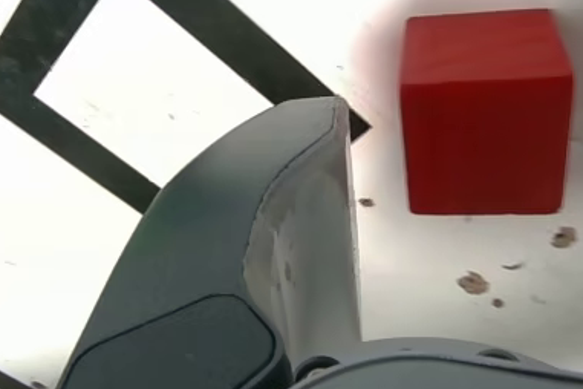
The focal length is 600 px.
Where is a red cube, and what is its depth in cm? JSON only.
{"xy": [485, 81], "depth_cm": 13.6}
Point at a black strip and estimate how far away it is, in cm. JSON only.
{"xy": [2, 386], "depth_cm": 33.7}
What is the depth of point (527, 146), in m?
0.144
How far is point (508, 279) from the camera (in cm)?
22.7
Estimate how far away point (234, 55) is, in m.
0.187
